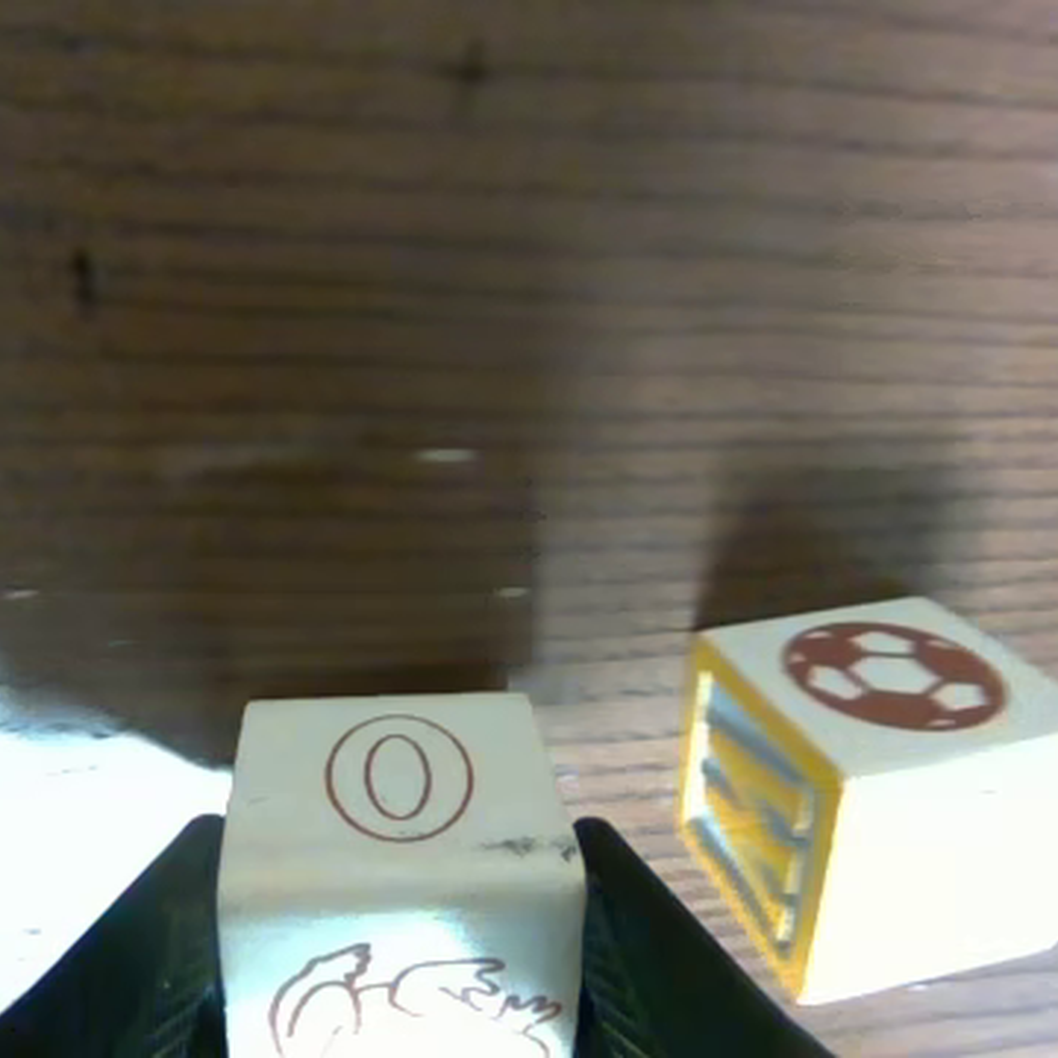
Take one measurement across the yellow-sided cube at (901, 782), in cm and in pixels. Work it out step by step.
True size: about 3.9 cm
Endpoints: (871, 605), (935, 973)
Apparent size = sqrt((935 - 871)^2 + (973 - 605)^2) = 374 px
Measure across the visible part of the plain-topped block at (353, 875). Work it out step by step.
True size: about 3.0 cm
Endpoints: (221, 875), (583, 875)
Apparent size = 583 - 221 = 362 px
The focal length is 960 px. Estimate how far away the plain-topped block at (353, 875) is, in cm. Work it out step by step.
Depth = focal length * true size / apparent size = 960 * 3.0 / 362 = 8.0 cm
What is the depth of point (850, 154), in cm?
9.4
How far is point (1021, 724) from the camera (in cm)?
9.1
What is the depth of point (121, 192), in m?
0.082
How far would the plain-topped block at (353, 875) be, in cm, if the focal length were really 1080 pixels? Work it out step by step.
Depth = focal length * true size / apparent size = 1080 * 3.0 / 362 = 9.0 cm
